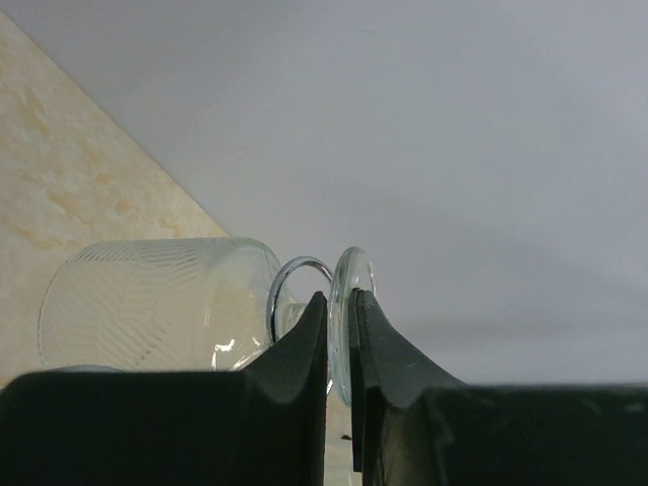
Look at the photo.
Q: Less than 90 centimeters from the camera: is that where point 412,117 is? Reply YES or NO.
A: YES.
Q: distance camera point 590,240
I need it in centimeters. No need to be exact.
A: 60 centimeters.
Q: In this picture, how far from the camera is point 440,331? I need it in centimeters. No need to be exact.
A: 85 centimeters.
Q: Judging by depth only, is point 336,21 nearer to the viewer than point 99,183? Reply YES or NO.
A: YES.
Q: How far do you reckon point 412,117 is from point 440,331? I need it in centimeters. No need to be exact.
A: 50 centimeters.
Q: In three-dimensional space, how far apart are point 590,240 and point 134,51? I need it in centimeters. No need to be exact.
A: 63 centimeters.
